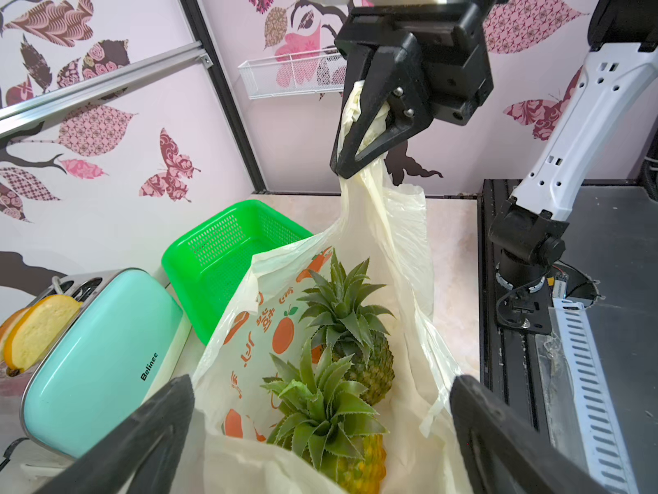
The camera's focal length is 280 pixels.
d(the point at (591,439), the point at (636,279)) (cm): 28
est. distance the point at (267,61) to the point at (19,290) (cm): 71
the point at (177,450) vs the point at (335,351) closest: point at (177,450)
distance from the point at (335,351) to the point at (177,450) (cm): 22
farther one between the point at (591,439) and the point at (19,290): point at (19,290)
more remote of the point at (625,149) and the point at (636,279): point at (625,149)
sensor-to-point at (267,61) distance (cm): 72
